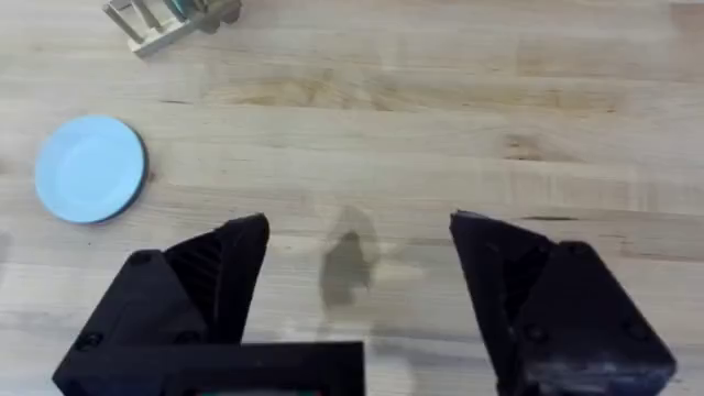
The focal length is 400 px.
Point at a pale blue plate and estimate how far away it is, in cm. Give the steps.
Pixel: (91, 161)
Opposite edges: (35, 169), (145, 169)
Apparent span = 145 − 35 = 110 px
Real span ≈ 12.1 cm
Distance from the camera = focal length × real span ÷ apparent span = 400 × 12.1 ÷ 110 = 44.0 cm
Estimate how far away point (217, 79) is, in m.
0.436
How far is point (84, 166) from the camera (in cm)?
42.1
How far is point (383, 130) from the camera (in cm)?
41.6
